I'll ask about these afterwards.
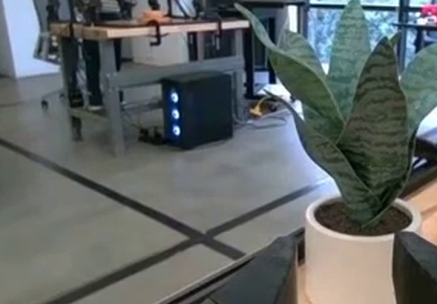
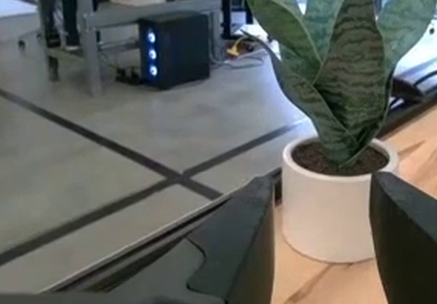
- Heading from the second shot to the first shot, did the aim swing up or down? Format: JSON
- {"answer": "up"}
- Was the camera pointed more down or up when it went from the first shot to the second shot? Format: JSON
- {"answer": "down"}
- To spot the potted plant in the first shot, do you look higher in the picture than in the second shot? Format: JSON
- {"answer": "no"}
